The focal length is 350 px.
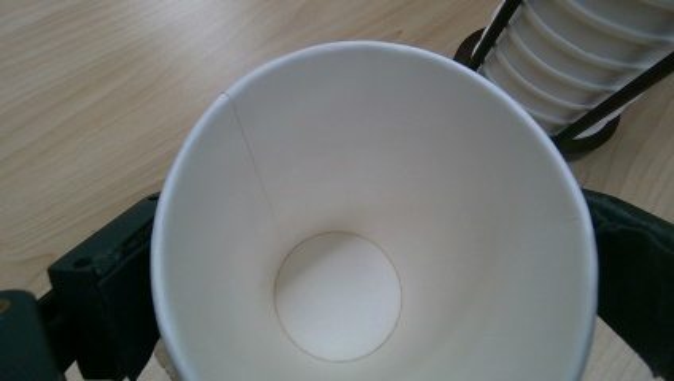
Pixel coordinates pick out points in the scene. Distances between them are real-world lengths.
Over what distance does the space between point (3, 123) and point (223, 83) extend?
122 mm

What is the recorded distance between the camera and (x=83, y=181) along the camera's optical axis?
181 millimetres

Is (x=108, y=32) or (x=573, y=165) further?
(x=108, y=32)

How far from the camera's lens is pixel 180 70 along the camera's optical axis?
218mm

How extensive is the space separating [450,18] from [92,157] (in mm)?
254

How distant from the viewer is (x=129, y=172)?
0.607 feet

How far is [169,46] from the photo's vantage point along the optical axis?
226 mm

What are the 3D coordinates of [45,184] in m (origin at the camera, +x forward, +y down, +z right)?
(0.179, -0.003, -0.152)

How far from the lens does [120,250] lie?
61 millimetres

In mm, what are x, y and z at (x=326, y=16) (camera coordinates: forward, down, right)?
(247, -125, -8)

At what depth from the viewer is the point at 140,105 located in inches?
8.04

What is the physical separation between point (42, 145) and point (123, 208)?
6.5 cm

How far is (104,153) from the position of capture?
189 millimetres

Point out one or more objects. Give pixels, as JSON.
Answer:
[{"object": "cup", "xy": [374, 230]}]

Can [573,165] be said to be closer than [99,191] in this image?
No

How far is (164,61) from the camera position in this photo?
220 mm

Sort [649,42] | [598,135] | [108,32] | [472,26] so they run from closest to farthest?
[649,42] → [598,135] → [108,32] → [472,26]

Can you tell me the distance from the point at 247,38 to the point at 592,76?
0.655 ft
